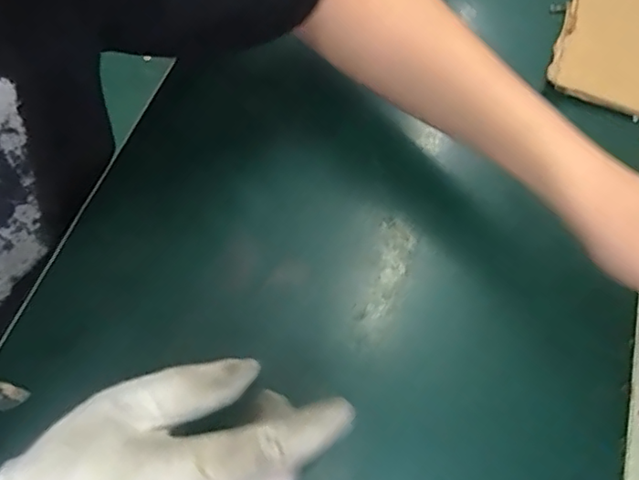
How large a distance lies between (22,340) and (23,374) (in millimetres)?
21

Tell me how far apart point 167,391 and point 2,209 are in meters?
0.20

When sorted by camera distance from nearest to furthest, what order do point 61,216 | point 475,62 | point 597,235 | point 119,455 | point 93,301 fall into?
point 119,455, point 597,235, point 475,62, point 93,301, point 61,216

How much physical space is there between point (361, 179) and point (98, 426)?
279 mm

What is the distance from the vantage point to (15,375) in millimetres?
365

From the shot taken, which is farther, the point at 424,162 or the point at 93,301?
the point at 424,162

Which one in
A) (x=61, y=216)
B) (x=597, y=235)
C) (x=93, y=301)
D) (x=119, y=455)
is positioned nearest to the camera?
(x=119, y=455)

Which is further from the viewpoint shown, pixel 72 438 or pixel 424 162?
pixel 424 162

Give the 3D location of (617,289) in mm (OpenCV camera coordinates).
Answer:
(217, 36, 401)

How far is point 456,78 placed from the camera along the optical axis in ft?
1.15

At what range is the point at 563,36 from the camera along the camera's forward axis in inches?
19.11

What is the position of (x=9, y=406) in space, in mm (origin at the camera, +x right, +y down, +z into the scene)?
(-187, 100, 362)

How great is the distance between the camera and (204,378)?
0.884 ft

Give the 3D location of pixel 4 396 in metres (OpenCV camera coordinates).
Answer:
(-0.191, 0.095, 0.363)

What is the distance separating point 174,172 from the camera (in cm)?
40.4

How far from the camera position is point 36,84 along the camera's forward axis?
0.32 meters

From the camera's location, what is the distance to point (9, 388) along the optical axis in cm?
36.4

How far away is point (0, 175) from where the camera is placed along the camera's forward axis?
14.16 inches

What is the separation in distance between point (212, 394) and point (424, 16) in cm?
26.0

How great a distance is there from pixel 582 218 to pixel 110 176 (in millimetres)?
304

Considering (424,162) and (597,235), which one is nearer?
(597,235)

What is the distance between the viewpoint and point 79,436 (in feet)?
0.83

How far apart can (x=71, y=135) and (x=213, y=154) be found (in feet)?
0.30
